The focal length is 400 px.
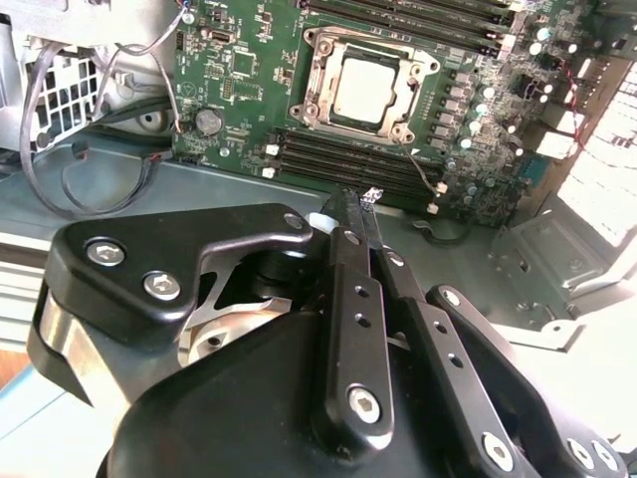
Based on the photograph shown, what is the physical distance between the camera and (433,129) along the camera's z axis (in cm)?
31.4

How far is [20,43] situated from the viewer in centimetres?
22.0

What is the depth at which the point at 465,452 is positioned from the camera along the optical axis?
0.204 feet

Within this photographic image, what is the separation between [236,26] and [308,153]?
0.11 metres

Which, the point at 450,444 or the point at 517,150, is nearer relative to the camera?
the point at 450,444

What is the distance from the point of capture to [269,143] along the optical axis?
1.023 feet

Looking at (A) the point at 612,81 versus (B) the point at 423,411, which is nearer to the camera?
(B) the point at 423,411

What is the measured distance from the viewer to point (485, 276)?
0.29 m

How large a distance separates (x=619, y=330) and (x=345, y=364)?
0.24 m

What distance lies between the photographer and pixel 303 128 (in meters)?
0.32

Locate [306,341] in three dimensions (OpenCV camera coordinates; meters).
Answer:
(-0.002, 0.021, 0.080)

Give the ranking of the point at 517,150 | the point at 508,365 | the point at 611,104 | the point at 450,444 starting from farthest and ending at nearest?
the point at 517,150
the point at 611,104
the point at 508,365
the point at 450,444

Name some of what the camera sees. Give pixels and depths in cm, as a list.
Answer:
- silvery cpu cover [344, 45]: 28.0 cm

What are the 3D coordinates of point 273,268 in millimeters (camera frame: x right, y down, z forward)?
(-12, 9, 108)

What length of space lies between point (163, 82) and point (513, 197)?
31.3 cm

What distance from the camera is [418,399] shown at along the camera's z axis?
3.06 inches

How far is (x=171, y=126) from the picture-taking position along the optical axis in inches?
11.93
